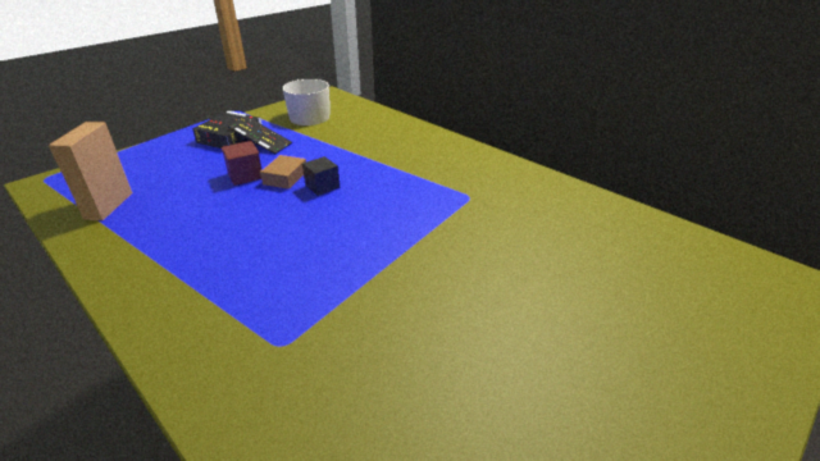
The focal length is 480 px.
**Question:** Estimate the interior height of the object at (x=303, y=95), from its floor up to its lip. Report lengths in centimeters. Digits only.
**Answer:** 6.5

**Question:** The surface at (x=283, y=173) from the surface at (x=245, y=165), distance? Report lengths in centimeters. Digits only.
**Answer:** 6.9

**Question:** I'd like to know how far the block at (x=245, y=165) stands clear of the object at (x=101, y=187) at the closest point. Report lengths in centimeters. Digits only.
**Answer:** 15.4

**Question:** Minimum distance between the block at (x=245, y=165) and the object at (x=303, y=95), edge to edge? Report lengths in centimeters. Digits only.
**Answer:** 19.2

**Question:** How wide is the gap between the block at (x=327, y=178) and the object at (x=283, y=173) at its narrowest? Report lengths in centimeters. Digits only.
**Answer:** 1.9

